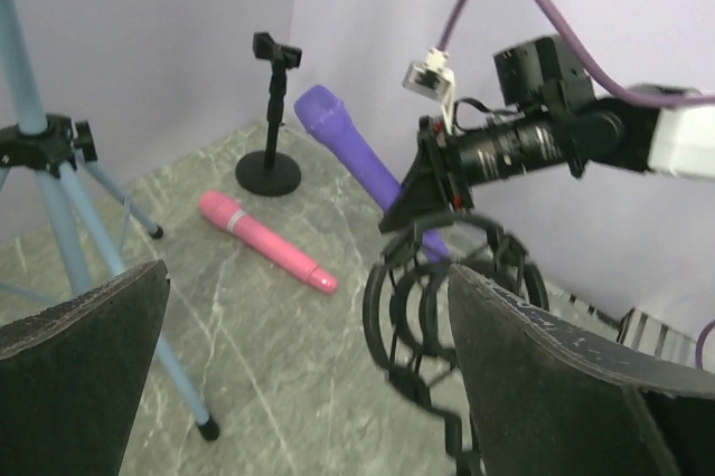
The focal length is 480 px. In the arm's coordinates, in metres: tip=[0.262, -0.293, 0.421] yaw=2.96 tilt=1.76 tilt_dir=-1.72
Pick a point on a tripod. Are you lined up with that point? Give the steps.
Tripod: at (38, 144)
Going straight down, the gripper lands: below the image
Offset right in the image ≈ -0.191 m
Offset up in the image ≈ 0.197 m
Image right, in the arm's axes = (cos(yaw), sin(yaw)) = (cos(2.96), sin(2.96)) = (-0.984, 0.181)
Image up, in the arm's axes = (-sin(yaw), cos(yaw)) = (-0.181, -0.984)
Move = offset right · image right + offset up · image up = -0.191 · (-0.984, 0.181) + 0.197 · (-0.181, -0.984) = (0.152, -0.228) m
New position = tip + move = (0.262, -0.293) + (0.152, -0.228) = (0.414, -0.521) m
Length of the move = √(0.152² + (-0.228)²) = 0.274 m
Lined up (within 0.02 m)? 0.274 ≥ 0.02, so no
